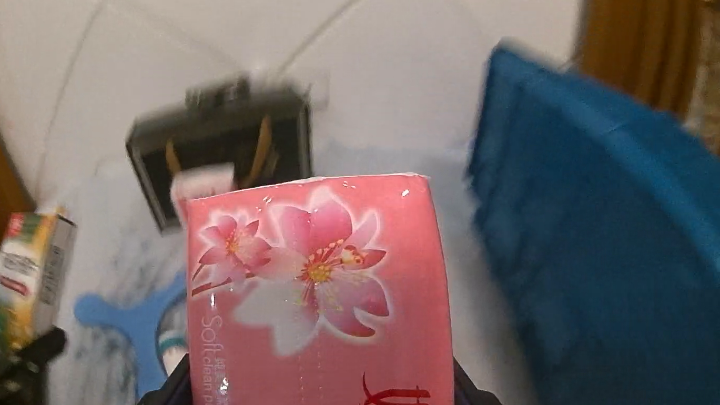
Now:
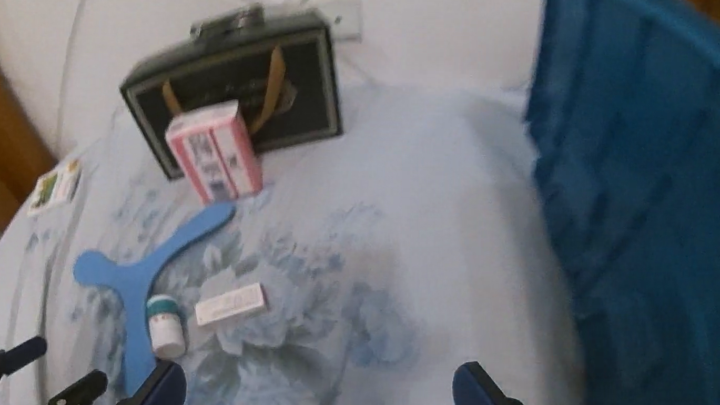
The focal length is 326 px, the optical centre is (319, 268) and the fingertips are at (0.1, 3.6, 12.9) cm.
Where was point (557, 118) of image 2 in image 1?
[491, 177]
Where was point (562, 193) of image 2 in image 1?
[498, 233]
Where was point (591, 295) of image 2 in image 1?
[521, 305]
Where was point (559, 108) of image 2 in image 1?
[493, 169]
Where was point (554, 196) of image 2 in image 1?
[491, 236]
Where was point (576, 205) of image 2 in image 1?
[508, 241]
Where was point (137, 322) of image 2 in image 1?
[147, 355]
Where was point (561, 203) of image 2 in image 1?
[498, 240]
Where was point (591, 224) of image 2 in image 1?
[517, 255]
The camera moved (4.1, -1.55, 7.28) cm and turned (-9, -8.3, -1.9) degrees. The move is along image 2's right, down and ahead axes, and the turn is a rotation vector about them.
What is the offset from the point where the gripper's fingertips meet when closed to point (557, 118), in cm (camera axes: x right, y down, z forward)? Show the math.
Match in image 1: (491, 177)
Lens distortion: too large to triangulate
Depth by eye: about 19.7 cm
Right of the camera: about 20.0 cm
Down from the camera: about -12.6 cm
From the fingertips = (right, down, depth) - fingertips = (20.0, -12.6, 19.7) - (0.1, 3.6, 12.9) = (19.9, -16.2, 6.8) cm
If I closed now, would that point be between the fingertips? no
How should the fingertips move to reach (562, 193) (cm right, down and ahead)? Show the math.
Match in image 1: (498, 233)
Lens distortion: too large to triangulate
Depth by eye: about 21.0 cm
Right of the camera: about 20.2 cm
Down from the camera: about -6.2 cm
From the fingertips = (right, down, depth) - fingertips = (20.2, -6.2, 21.0) - (0.1, 3.6, 12.9) = (20.1, -9.8, 8.1) cm
If I closed now, would that point be between the fingertips? no
